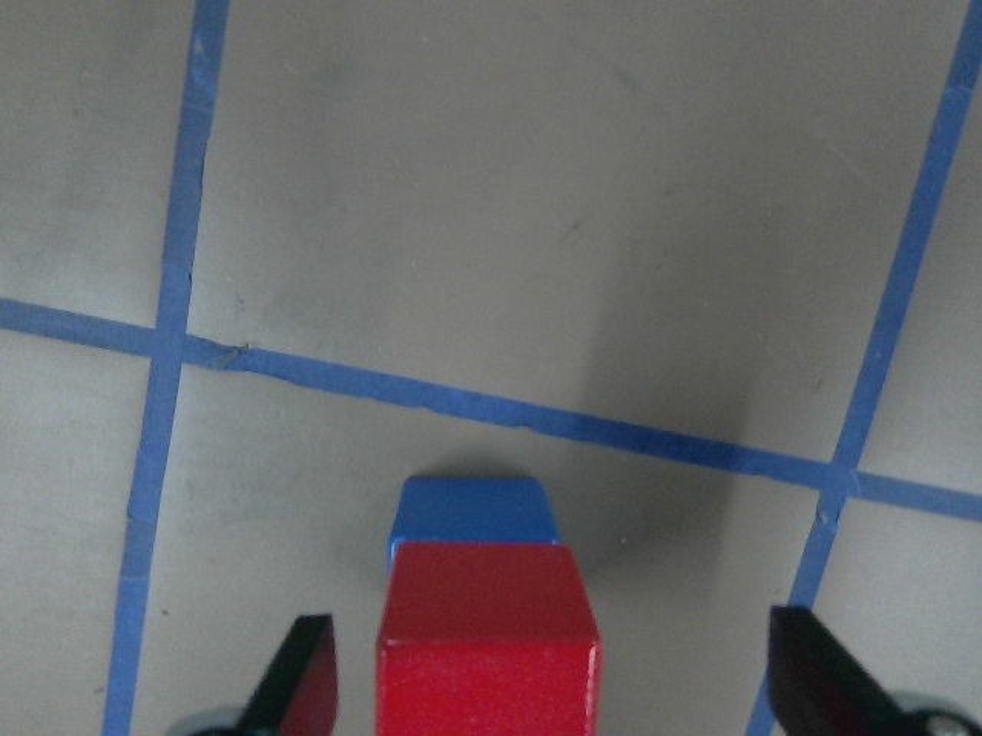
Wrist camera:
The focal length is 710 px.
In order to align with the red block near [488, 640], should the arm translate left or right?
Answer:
left
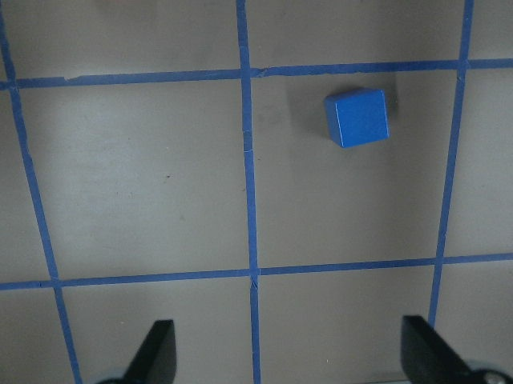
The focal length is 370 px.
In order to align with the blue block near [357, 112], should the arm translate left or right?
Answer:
right
